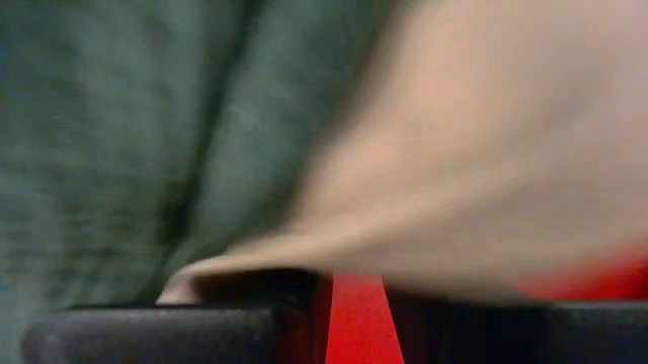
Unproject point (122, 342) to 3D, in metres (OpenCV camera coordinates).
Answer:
(-0.022, 0.017, 0.035)

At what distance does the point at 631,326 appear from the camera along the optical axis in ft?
0.12

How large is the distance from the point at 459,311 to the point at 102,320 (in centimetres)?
5.4

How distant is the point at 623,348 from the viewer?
0.04 metres

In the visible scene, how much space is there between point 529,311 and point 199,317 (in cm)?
4.1

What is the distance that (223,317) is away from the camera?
0.03 m

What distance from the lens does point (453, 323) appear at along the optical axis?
0.201 ft

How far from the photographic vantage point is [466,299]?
2.33 inches

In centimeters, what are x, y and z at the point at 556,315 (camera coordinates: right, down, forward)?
(2.8, 1.6, 3.8)

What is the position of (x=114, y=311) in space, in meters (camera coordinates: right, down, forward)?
(-0.021, 0.013, 0.033)

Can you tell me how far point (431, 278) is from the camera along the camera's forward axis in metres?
0.07

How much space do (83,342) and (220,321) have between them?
15 millimetres

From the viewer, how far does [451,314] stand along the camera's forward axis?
62 millimetres

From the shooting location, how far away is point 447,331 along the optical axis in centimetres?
6.3

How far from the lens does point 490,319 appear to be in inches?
2.01
